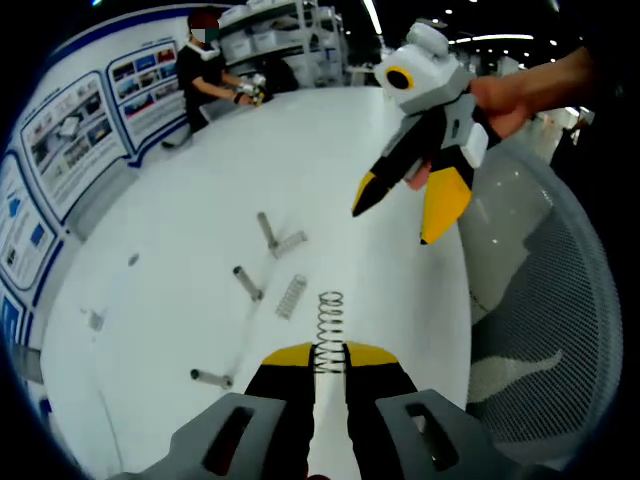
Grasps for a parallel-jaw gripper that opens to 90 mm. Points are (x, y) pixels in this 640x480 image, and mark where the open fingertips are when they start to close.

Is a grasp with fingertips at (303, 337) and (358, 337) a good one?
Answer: Yes

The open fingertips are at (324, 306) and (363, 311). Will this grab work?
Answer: No

